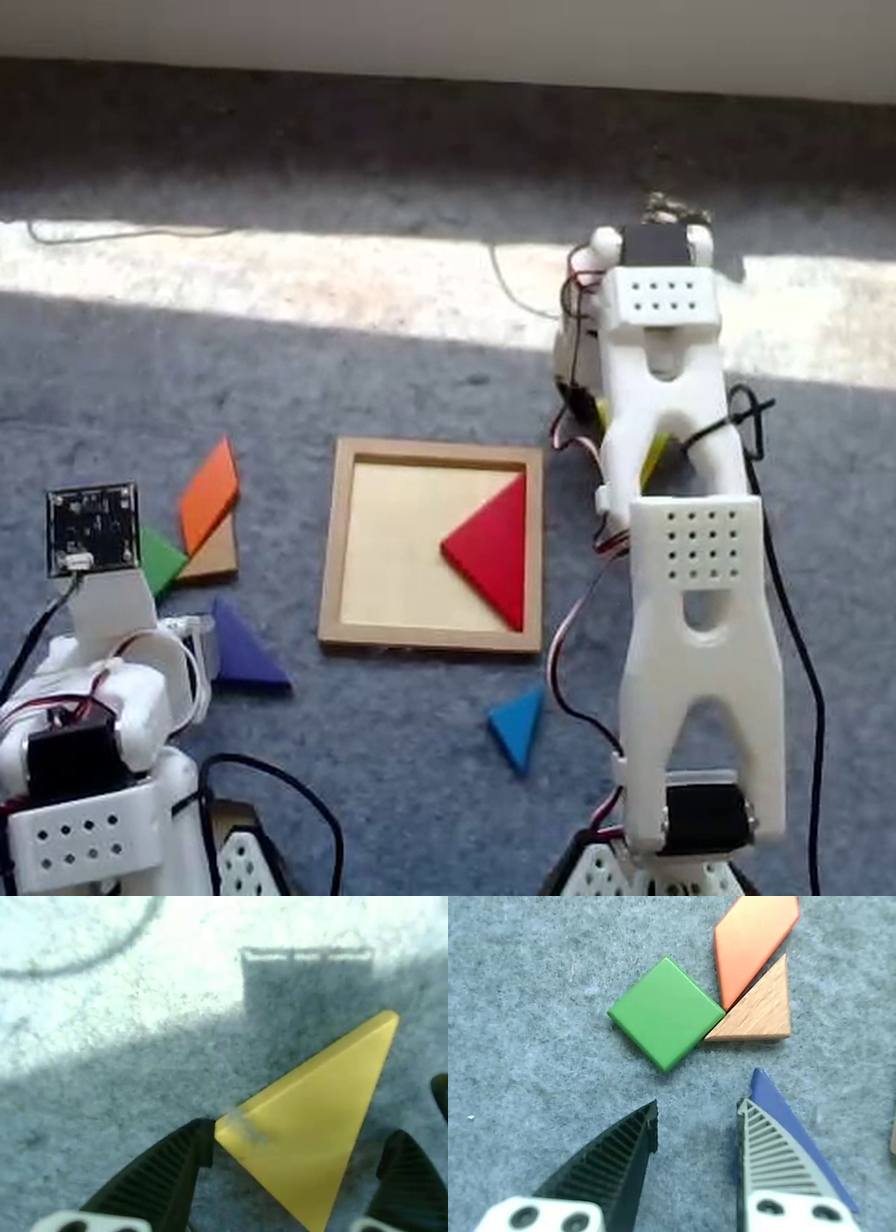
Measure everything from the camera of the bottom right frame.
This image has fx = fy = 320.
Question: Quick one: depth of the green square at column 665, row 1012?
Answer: about 12.8 cm

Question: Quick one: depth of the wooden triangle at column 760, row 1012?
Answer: about 12.7 cm

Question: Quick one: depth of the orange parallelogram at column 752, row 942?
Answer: about 12.9 cm

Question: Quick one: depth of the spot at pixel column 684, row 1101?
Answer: about 13.4 cm

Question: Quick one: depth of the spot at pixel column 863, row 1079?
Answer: about 13.2 cm

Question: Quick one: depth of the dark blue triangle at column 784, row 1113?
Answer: about 12.3 cm

